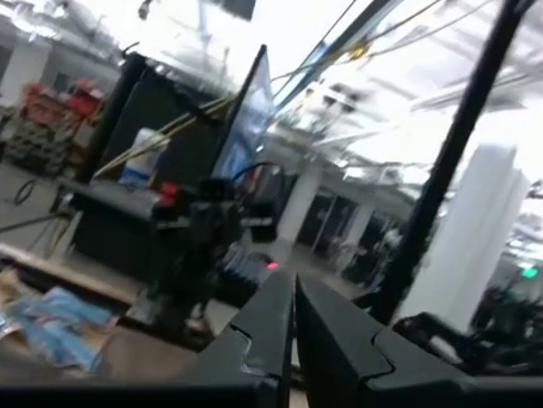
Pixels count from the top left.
Judging from the image, how far is the surface at (205, 140) from the surface at (172, 29)?

12.2 feet.

What's the distance from my viewpoint to the surface at (481, 210)?

12.3 feet.

Please determine how far apart the surface at (469, 271) and the surface at (481, 210) are.

1.8 feet.

Compute the norm of the vector from the surface at (453, 22) to the surface at (412, 47).

1.4 feet.

camera to the surface at (205, 140) distance pls

4.6 feet.

Find the distance between the surface at (453, 22) and the camera.

11.5 feet.

Quick one: depth of the surface at (469, 271)?

12.2 feet.

